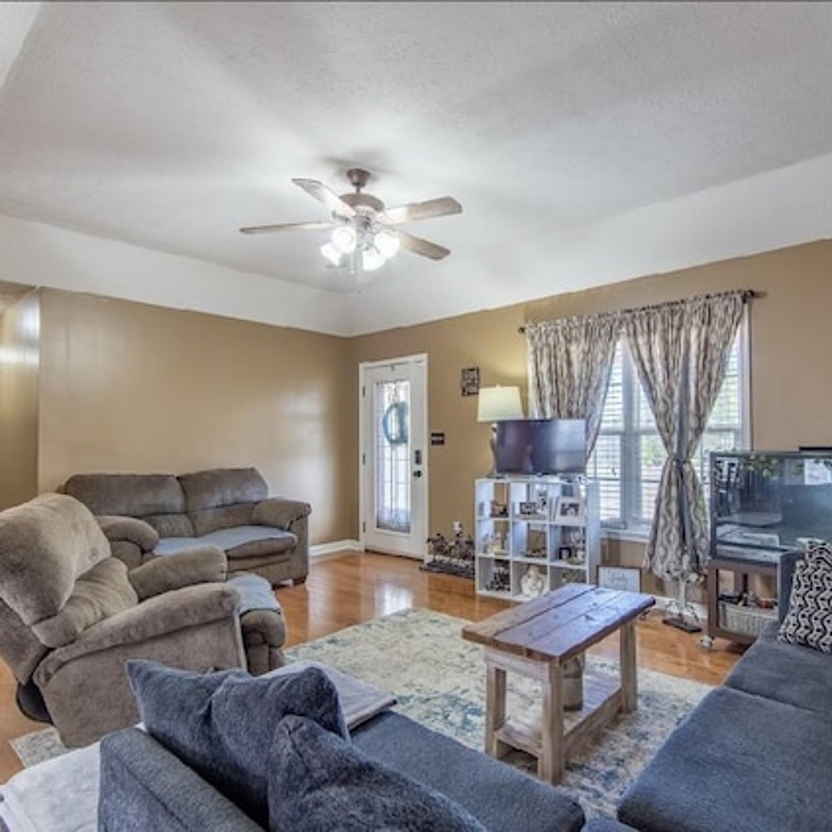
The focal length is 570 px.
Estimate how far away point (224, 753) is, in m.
0.967
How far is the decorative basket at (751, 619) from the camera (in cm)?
333.4
